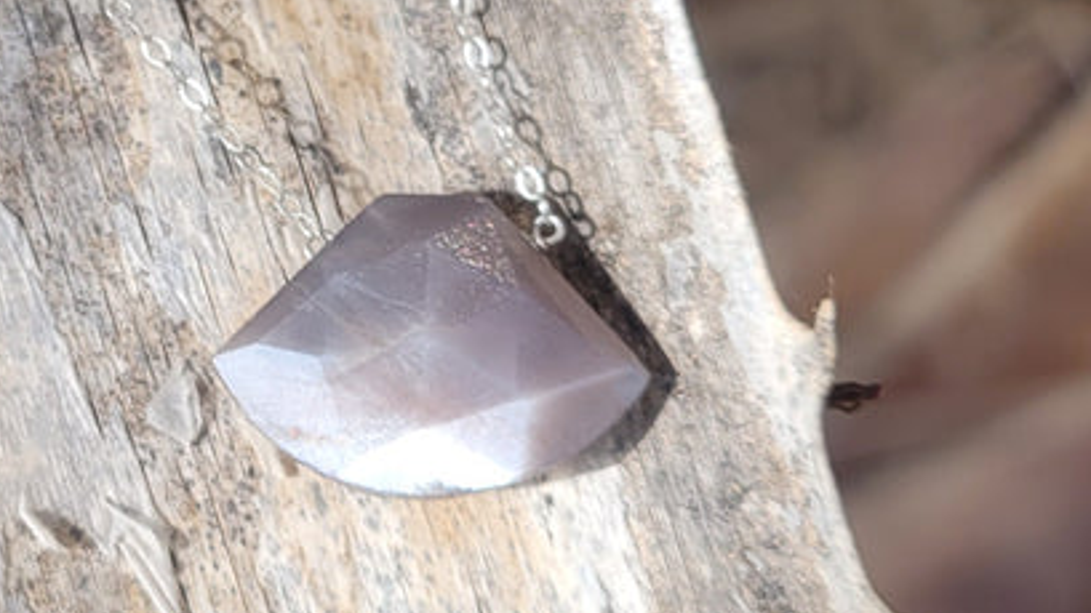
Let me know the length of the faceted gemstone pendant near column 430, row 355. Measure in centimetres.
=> About 2.2 centimetres
